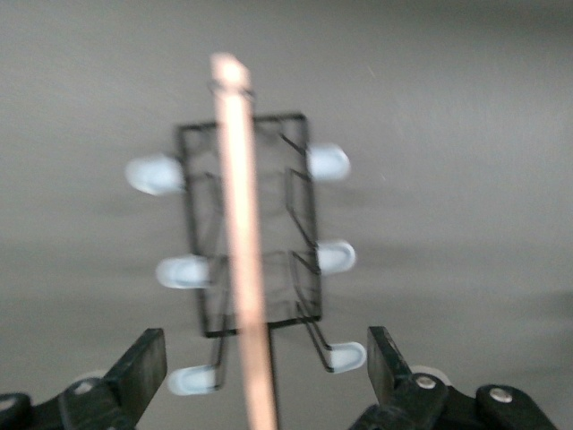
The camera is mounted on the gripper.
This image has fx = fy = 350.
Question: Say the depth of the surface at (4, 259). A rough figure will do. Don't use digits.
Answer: Three hundred fifty-four millimetres.

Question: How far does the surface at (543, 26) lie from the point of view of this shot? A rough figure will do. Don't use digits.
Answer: Three hundred eighty-seven millimetres.

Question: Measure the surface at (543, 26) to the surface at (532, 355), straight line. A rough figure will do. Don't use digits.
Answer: Three hundred ninety-eight millimetres.

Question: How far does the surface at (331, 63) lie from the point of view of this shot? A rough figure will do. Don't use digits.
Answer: Three hundred sixty-five millimetres.

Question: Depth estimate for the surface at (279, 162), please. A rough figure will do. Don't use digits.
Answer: Three hundred seventy-three millimetres.

